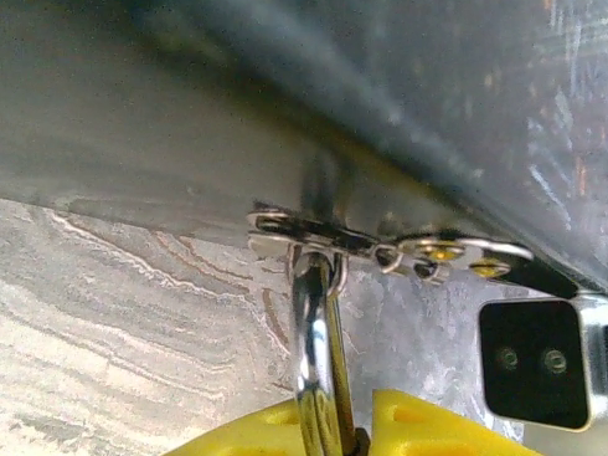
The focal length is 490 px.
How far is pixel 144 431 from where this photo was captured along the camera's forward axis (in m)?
0.115

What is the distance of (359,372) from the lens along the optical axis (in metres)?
0.192

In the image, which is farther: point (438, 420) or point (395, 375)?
point (395, 375)

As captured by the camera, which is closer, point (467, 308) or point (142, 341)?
point (142, 341)

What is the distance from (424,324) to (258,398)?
12.1 cm

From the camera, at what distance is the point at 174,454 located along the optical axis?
6.8 centimetres

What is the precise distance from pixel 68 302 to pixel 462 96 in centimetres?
8.6

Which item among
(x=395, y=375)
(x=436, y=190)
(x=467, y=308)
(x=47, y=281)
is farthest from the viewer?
(x=467, y=308)

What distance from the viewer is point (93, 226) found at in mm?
104

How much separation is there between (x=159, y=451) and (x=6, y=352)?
4.5cm

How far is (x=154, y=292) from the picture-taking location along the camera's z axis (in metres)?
0.116

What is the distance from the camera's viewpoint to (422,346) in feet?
0.785

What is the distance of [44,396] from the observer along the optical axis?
0.319 ft

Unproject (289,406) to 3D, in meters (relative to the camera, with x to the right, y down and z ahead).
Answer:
(-0.002, 0.030, 0.080)

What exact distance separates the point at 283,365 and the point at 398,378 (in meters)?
0.086

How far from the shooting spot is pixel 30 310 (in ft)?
0.311

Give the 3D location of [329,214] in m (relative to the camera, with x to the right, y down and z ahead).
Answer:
(0.003, -0.002, 0.065)

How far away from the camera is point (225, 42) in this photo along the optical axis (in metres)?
0.033

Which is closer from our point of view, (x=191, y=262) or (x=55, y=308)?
(x=55, y=308)

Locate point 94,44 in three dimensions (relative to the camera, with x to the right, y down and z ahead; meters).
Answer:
(-0.014, -0.013, 0.034)

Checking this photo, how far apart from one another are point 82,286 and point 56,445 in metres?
0.032

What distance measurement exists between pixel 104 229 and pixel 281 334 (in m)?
0.067

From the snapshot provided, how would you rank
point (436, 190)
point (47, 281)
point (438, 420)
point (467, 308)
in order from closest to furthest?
point (436, 190)
point (438, 420)
point (47, 281)
point (467, 308)
